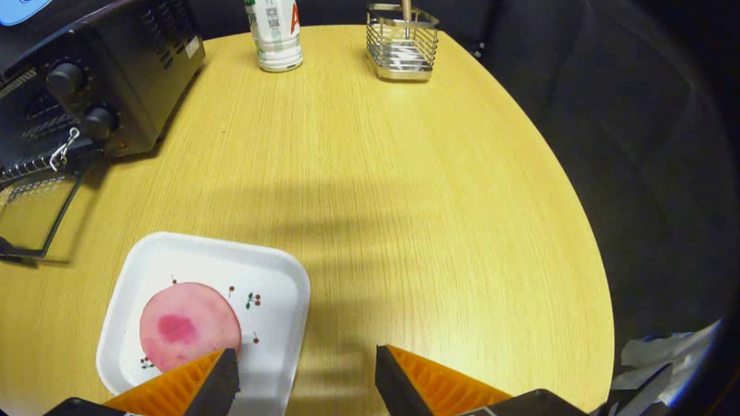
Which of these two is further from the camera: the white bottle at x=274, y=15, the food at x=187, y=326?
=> I'd go with the white bottle.
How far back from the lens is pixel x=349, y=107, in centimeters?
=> Roughly 31.5 cm from the viewpoint.
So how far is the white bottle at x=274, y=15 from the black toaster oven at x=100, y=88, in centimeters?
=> The distance is about 22.5 cm.
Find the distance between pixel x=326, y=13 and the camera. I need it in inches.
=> I'd say 22.5 in.
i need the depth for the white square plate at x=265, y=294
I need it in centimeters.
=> It's roughly 18.7 cm from the lens.
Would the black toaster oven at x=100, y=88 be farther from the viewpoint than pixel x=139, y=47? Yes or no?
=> No.
